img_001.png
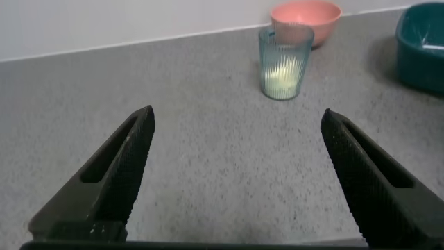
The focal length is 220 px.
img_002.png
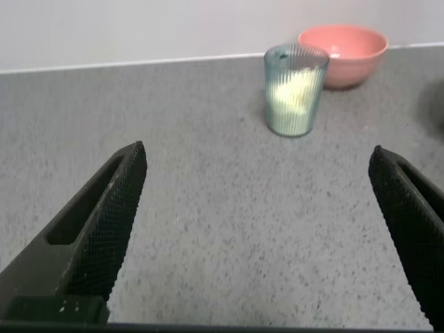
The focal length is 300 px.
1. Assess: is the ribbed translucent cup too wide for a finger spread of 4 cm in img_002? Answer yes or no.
yes
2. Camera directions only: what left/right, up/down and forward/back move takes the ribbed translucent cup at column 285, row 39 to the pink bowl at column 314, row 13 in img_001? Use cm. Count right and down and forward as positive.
[11.0, -11.1, 13.2]
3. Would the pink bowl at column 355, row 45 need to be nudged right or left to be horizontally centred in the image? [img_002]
left
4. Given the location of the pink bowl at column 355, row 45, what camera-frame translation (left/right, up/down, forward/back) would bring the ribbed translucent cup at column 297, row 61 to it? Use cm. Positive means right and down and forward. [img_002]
[13.3, -7.1, 11.7]
